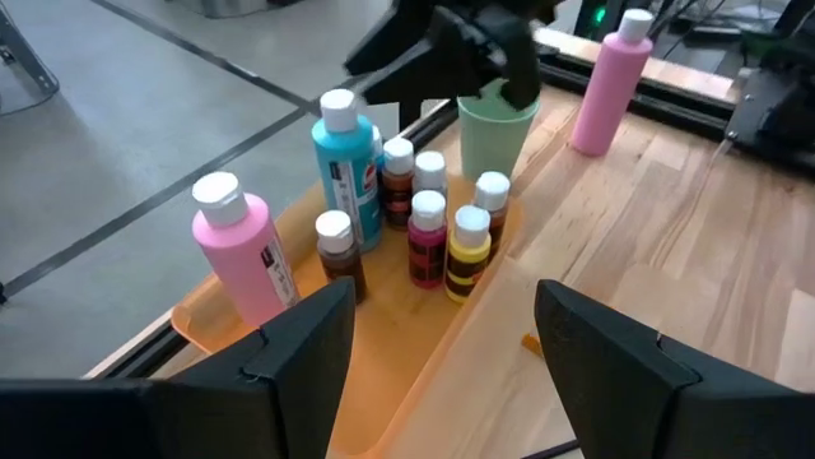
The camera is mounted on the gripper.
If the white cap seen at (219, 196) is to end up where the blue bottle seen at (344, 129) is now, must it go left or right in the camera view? right
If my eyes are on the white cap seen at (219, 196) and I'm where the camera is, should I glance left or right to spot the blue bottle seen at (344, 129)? right
